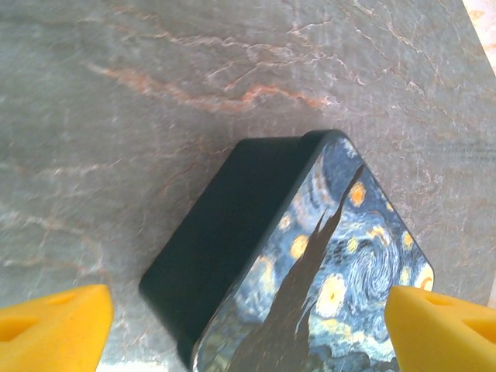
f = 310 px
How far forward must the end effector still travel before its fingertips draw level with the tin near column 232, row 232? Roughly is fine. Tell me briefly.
5 centimetres forward.
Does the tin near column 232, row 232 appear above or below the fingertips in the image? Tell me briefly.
In the image, the tin near column 232, row 232 is above the fingertips.
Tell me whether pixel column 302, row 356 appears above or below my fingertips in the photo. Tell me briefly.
Pixel column 302, row 356 appears below the fingertips in the photo.
